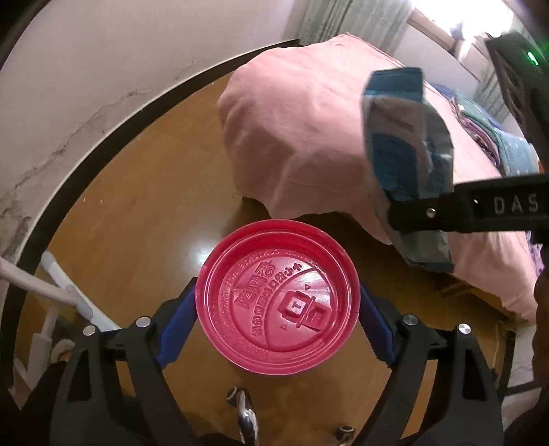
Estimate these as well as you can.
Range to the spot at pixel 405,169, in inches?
Approximately 3.7 inches
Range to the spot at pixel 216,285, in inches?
Approximately 4.0 inches
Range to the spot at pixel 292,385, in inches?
Approximately 17.5 inches
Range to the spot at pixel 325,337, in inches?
Approximately 3.7 inches
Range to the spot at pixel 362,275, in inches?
Approximately 25.4 inches
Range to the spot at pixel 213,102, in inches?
Approximately 36.2 inches
